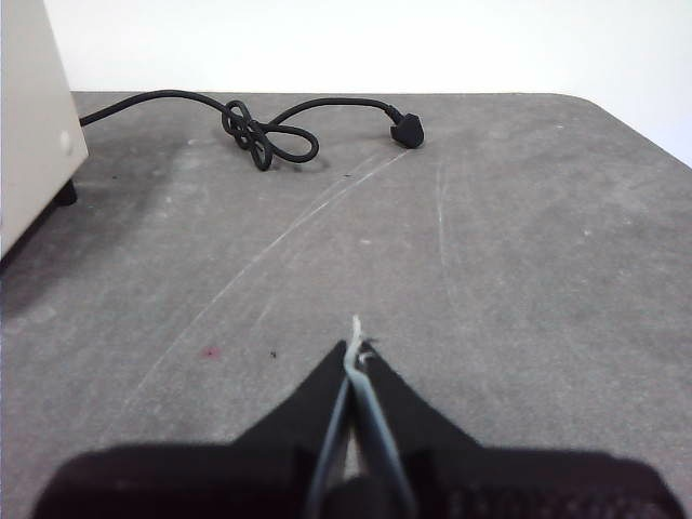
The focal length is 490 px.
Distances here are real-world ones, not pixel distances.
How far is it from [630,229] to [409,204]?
0.612ft

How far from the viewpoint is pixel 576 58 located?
710 mm

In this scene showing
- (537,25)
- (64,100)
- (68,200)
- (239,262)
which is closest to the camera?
(239,262)

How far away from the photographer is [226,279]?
0.340 metres

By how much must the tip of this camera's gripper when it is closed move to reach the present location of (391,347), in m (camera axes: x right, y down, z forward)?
(0.022, 0.028, 0.156)

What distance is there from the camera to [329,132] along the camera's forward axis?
0.586 m

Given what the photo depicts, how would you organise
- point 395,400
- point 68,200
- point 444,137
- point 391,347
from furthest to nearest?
point 444,137 > point 68,200 > point 391,347 > point 395,400

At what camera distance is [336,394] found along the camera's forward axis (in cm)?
9.6

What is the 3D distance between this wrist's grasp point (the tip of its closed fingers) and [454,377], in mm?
155

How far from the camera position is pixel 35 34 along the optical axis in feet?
1.135

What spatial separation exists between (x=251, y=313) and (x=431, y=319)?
0.380 feet

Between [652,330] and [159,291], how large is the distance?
0.319 metres

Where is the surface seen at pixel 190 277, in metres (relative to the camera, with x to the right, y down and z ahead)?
(-0.114, 0.014, 0.341)

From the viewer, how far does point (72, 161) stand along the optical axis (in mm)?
404

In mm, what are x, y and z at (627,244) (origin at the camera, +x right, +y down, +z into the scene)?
(218, -10, 392)

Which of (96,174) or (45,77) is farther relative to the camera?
(96,174)

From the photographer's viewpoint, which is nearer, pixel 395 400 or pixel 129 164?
pixel 395 400

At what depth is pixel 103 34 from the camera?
2.176ft

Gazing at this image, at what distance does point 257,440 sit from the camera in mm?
79

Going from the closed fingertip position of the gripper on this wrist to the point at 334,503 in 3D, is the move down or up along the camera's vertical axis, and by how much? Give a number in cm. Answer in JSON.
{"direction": "down", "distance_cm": 2.2}

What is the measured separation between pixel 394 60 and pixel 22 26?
487 millimetres

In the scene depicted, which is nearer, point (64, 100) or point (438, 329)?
point (438, 329)

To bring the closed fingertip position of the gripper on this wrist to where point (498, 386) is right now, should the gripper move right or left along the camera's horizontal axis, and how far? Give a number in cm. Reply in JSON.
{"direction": "right", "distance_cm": 7.9}

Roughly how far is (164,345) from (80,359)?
45 mm

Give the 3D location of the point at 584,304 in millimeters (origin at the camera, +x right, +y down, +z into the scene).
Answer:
(154, 31, 328)

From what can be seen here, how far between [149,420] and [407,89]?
0.615 meters

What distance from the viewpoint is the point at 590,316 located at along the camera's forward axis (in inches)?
12.51
